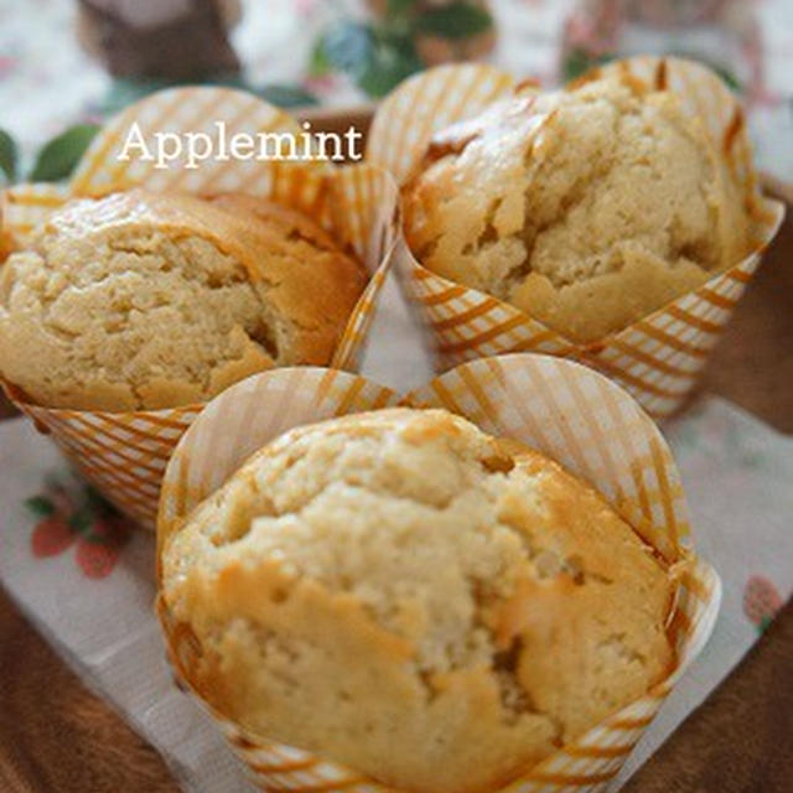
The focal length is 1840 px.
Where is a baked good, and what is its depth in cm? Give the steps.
Pixel: (413, 601)
Endpoints: (164, 568), (665, 635)
Size in pixels = √((665 − 164)² + (635 − 568)²) = 505 px
Real size ≈ 7.8 cm
Depth = focal length × real size ÷ size in pixels = 1840 × 7.8 ÷ 505 = 28.4 cm
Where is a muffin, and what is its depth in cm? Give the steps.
Pixel: (579, 206)
Endpoints: (405, 203), (745, 208)
Size in pixels = √((745 − 405)² + (208 − 203)²) = 340 px
Real size ≈ 6.4 cm
Depth = focal length × real size ÷ size in pixels = 1840 × 6.4 ÷ 340 = 34.6 cm
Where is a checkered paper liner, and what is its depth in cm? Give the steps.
Pixel: (508, 328)
Endpoints: (371, 143), (727, 314)
Size in pixels = √((727 − 371)² + (314 − 143)²) = 395 px
Real size ≈ 7.7 cm
Depth = focal length × real size ÷ size in pixels = 1840 × 7.7 ÷ 395 = 35.9 cm
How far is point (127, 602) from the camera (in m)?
0.345
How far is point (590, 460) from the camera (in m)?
0.321
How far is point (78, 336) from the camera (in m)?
0.333
